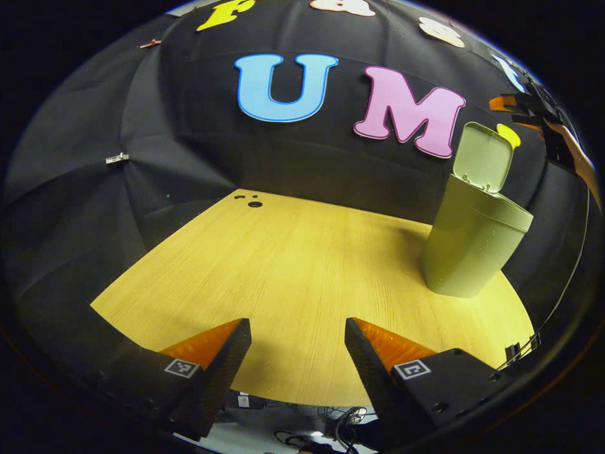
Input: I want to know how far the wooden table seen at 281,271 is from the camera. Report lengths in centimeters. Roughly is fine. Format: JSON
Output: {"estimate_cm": 43}
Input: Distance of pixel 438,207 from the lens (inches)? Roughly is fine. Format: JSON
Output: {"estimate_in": 25}
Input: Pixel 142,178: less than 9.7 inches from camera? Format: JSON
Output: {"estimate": false}
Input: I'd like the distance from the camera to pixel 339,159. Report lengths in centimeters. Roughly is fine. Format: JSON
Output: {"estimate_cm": 65}
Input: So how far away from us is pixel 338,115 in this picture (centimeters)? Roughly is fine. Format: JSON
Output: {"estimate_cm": 55}
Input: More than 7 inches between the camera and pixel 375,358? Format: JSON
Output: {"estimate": false}
